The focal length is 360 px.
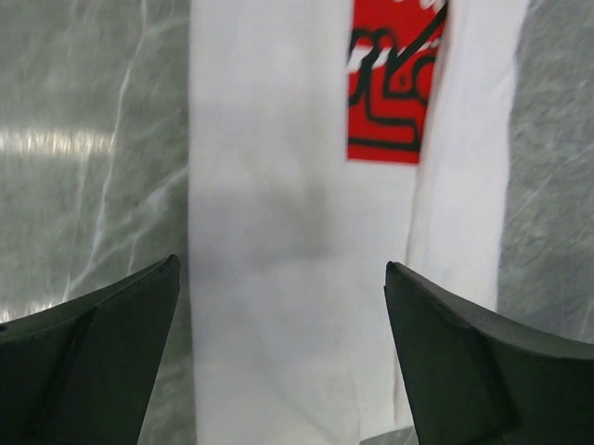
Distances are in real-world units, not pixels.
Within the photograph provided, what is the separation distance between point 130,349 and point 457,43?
31.6 centimetres

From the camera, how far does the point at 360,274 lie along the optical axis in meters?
0.275

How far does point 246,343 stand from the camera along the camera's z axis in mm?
242

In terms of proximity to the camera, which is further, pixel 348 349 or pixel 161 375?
pixel 348 349

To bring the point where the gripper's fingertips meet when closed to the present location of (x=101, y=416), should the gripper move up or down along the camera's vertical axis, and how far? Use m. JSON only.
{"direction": "down", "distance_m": 0.031}

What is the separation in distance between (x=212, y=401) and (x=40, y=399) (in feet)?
0.608

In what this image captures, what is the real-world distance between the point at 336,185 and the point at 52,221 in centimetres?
17.3

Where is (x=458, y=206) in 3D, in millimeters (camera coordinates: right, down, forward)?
(139, -16, 309)

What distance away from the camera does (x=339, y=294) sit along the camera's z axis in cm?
26.8

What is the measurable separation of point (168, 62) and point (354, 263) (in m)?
0.180

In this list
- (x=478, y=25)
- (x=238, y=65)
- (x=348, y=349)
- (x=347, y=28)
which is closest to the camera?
(x=238, y=65)

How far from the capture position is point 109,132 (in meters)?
0.197

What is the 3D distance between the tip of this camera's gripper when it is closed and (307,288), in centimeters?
11.2

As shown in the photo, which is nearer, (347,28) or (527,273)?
(347,28)

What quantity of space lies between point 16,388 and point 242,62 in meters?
0.204

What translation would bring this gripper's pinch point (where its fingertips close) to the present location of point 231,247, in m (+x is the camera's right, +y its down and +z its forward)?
(-0.035, -0.004, 0.082)

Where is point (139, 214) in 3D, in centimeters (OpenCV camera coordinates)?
(-8.9, -0.6, 20.7)

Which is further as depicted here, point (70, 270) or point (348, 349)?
point (348, 349)

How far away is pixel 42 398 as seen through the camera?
70mm

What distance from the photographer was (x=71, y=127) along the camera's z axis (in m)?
0.189

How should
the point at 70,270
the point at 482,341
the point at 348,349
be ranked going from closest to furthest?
the point at 482,341 < the point at 70,270 < the point at 348,349

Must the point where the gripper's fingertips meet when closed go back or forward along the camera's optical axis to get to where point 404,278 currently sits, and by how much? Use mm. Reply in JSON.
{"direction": "back", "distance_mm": 26}

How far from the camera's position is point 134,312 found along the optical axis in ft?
0.357

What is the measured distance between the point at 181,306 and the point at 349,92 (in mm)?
182

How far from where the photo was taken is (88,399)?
8.6cm

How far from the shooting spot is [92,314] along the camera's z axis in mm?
88

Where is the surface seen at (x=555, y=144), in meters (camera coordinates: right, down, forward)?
(0.258, -0.080, 0.357)
